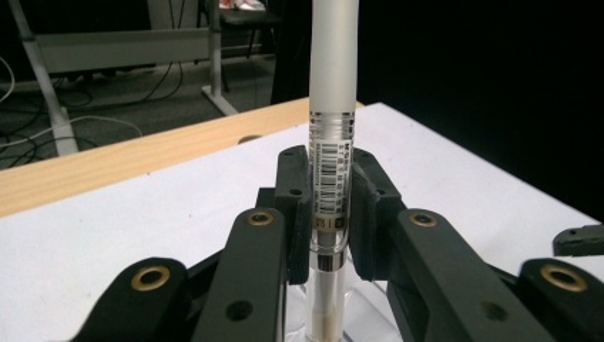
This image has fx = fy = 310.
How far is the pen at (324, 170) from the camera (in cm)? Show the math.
Actual size ≈ 1.3 cm
Edge pixels: (309, 170), (350, 171)
Size in pixels = sqrt((350 - 309)^2 + (171 - 170)^2) = 41 px
Depth = focal length * actual size / size in pixels = 310 * 1.3 / 41 = 9.8 cm
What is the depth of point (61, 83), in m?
1.637
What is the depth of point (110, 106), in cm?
153.7
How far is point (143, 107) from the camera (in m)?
1.576
